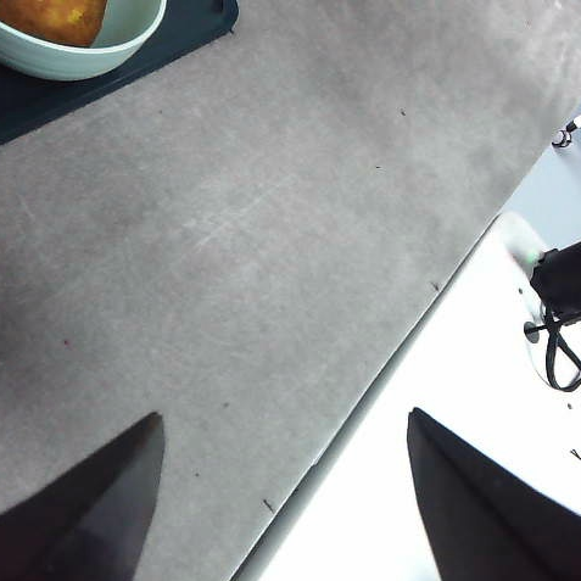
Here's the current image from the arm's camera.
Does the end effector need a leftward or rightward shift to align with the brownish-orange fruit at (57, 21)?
left

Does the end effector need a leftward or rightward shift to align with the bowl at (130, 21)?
left

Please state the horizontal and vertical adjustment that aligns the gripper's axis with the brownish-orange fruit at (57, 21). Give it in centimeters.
12.1 centimeters to the left and 10.2 centimeters up

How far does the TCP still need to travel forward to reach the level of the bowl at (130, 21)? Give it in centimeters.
roughly 25.6 centimeters

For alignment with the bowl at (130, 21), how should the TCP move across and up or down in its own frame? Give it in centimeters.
9.3 centimeters to the left and 10.6 centimeters up

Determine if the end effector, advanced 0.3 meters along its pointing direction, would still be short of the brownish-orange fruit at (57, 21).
no

